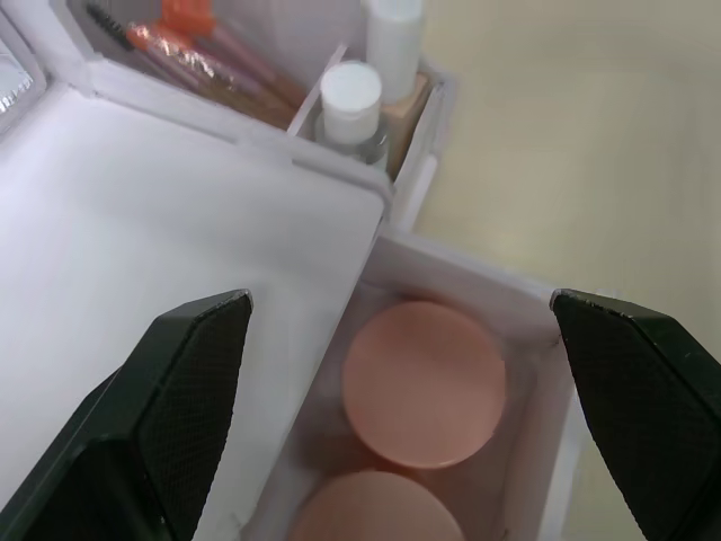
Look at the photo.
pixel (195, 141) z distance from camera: 0.135 m.
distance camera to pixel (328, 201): 0.131 m.
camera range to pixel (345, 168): 0.130 m.
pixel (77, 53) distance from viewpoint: 0.124 m.
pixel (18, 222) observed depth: 0.124 m.
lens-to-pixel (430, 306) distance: 0.149 m.
